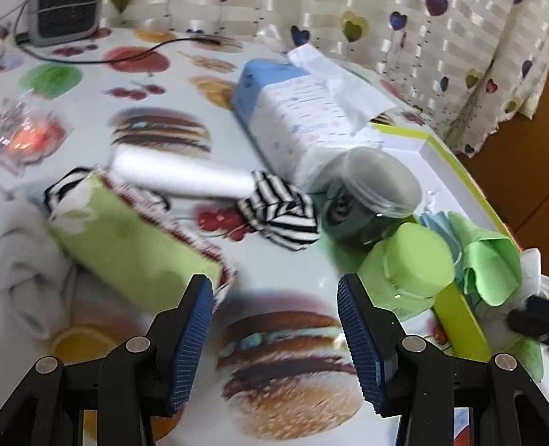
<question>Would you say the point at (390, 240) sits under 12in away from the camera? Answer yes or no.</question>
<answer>Yes</answer>
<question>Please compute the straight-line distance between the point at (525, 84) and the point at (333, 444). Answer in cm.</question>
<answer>Roughly 109.7cm</answer>
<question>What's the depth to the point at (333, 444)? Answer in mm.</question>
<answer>Roughly 154mm</answer>
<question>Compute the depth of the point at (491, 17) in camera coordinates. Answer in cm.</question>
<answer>Roughly 61.9cm</answer>
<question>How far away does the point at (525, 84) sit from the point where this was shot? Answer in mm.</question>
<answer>Roughly 714mm</answer>
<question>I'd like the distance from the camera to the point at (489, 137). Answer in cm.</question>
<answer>Roughly 93.3cm</answer>
